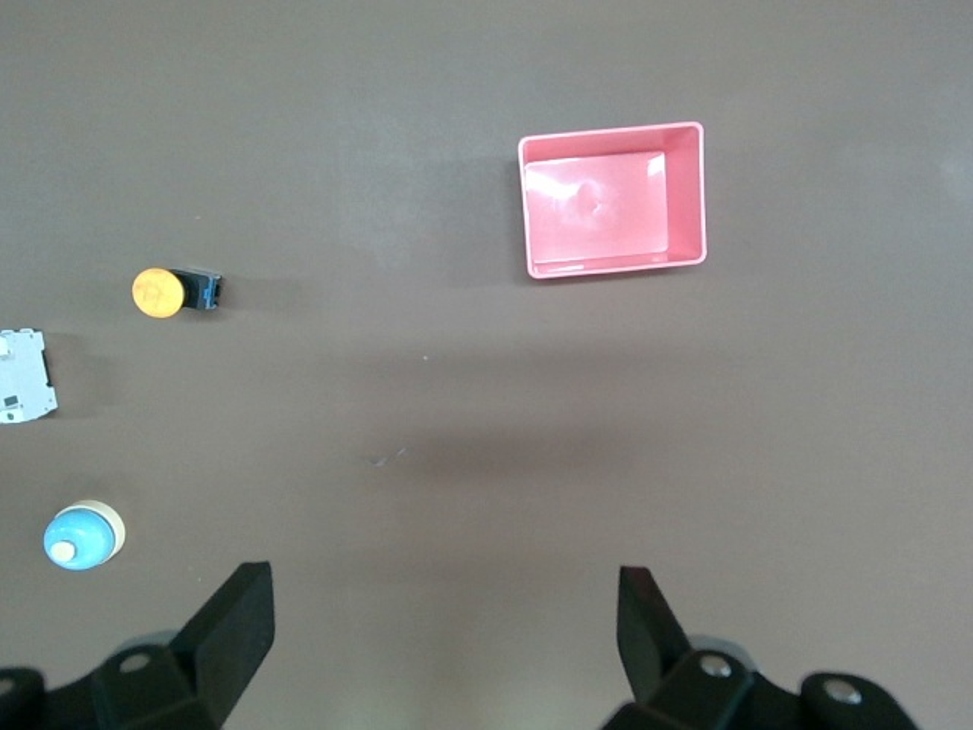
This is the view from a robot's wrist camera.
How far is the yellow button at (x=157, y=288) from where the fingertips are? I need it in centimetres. 40.6 centimetres.
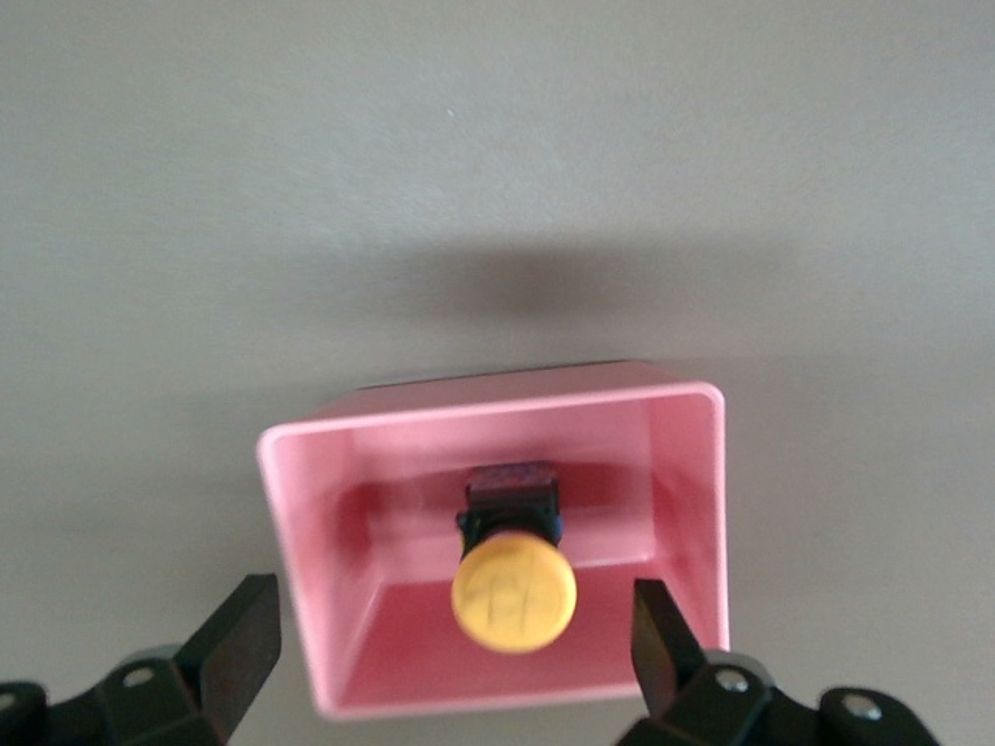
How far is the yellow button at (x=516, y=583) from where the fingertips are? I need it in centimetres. 2.8 centimetres.
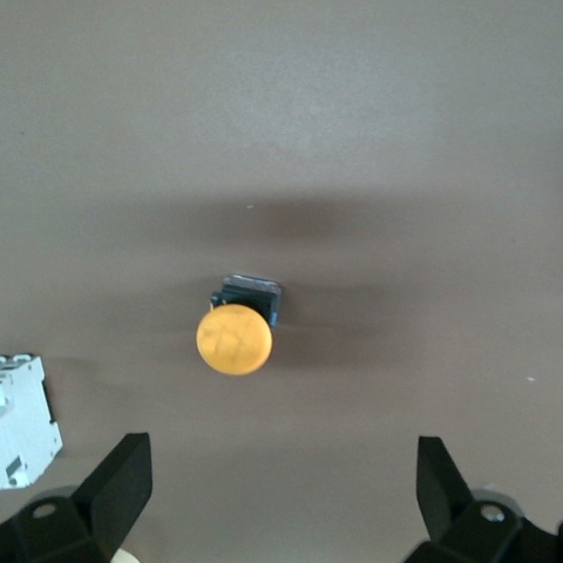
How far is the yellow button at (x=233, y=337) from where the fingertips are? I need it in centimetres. 8.5 centimetres.
